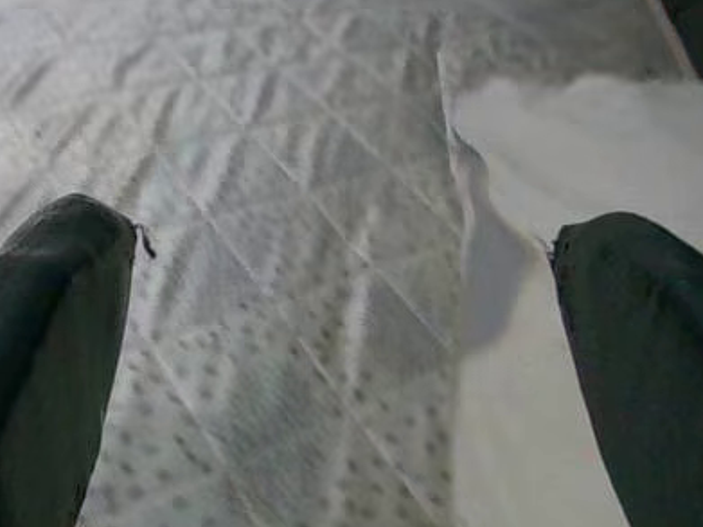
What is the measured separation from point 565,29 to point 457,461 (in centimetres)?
73.6

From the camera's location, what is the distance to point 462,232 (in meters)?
0.64

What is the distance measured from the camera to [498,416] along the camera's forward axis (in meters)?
0.38

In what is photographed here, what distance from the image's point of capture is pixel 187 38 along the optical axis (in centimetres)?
76.8

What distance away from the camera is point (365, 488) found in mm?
450

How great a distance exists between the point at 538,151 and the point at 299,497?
11.34 inches

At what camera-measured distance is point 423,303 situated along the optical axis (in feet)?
1.86

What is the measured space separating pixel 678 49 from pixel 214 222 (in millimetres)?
703

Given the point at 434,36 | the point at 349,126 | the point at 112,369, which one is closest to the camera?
the point at 112,369

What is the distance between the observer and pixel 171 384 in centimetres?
46.5

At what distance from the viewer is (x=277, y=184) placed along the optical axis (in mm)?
626

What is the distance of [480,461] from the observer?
1.232 feet

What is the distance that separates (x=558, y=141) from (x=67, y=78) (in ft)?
1.49

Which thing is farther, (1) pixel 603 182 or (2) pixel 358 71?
(2) pixel 358 71

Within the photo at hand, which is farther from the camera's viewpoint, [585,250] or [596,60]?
[596,60]

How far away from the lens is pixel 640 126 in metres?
0.53

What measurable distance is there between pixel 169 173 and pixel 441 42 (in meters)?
0.42

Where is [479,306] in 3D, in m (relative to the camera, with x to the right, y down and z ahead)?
(0.078, 0.026, 0.468)

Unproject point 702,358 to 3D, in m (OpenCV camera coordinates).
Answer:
(0.033, 0.009, 0.073)

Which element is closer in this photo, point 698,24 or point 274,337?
point 274,337

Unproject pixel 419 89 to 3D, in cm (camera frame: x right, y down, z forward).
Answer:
(7.3, -18.9, 78.9)

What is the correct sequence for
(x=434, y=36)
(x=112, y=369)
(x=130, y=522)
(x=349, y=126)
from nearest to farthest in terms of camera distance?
1. (x=112, y=369)
2. (x=130, y=522)
3. (x=349, y=126)
4. (x=434, y=36)

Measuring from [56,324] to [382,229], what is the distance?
551 millimetres
